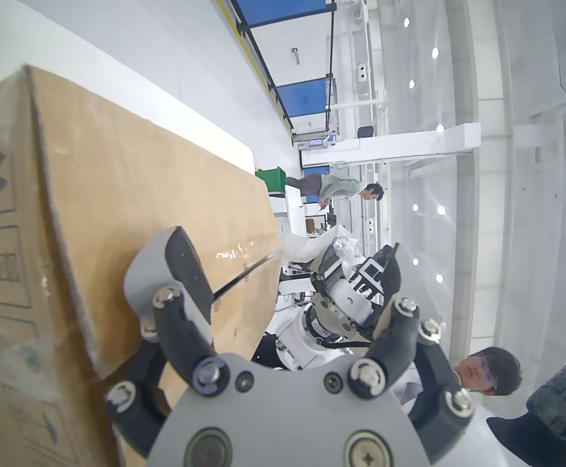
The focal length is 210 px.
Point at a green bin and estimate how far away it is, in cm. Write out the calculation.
Position in the image: (276, 179)
Edges: (271, 169), (271, 192)
Apparent size = 192 - 169 = 23 px
Real size: about 22.2 cm
Depth = focal length * real size / apparent size = 210 * 22.2 / 23 = 202.7 cm
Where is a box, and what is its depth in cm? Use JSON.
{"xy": [91, 179], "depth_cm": 8.8}
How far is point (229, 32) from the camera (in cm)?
213.7
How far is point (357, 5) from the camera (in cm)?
431.9
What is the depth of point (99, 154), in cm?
9.3
